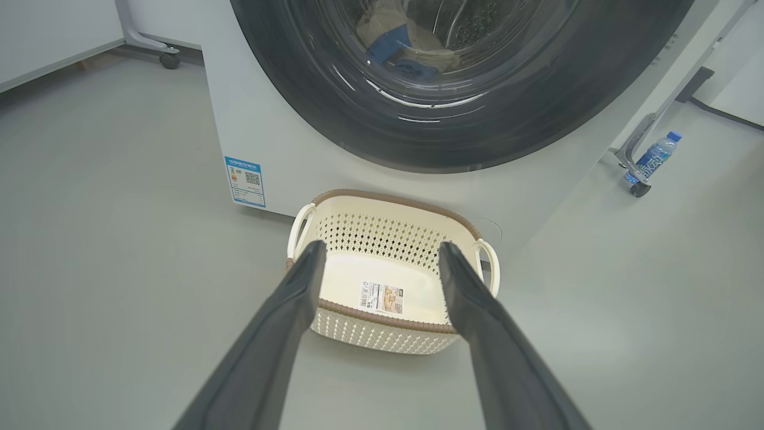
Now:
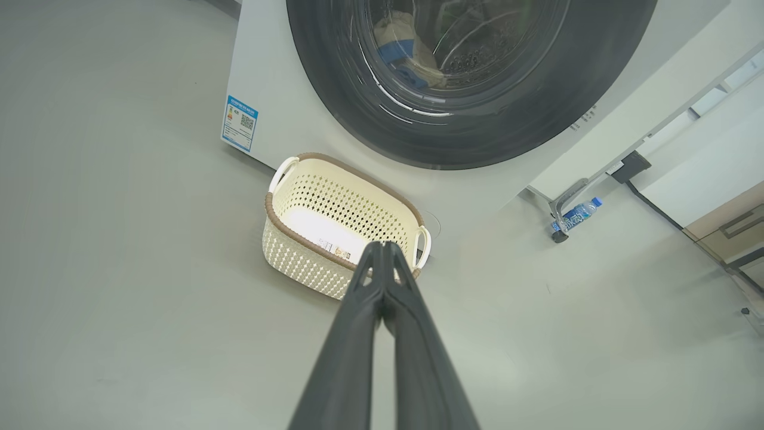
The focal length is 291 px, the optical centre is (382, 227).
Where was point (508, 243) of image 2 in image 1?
[581, 217]
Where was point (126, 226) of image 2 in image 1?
[157, 333]
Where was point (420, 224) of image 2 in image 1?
[476, 237]
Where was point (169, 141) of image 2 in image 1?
[185, 221]
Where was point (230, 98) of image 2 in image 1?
[228, 159]
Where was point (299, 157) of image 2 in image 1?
[315, 202]
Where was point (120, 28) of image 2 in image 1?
[118, 121]
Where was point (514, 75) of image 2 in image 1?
[552, 18]
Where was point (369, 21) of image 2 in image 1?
[347, 22]
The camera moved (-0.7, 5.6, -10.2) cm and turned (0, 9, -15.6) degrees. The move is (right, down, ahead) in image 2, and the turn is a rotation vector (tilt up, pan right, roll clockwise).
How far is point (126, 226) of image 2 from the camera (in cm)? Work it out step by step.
In image 1: (157, 333)
Lens distortion: too large to triangulate
Depth ~ 47.2 cm
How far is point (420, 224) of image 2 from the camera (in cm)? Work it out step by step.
In image 1: (476, 237)
Lens distortion: small
With the camera's turn undone = (476, 237) rotated by (0, -9, 15.6) degrees = (422, 255)
Parallax in y = 255 - 224 = 31 px
Pixels from centre = 255 - 227 = 28 px
Depth = (focal length * move down - pixels from centre * move ahead) / parallax = (291 * 5.6 - 28 * (-10.2)) / 31 = (1629.6 - (-285.6)) / 31 = 1915.2 / 31 = 61.8 cm
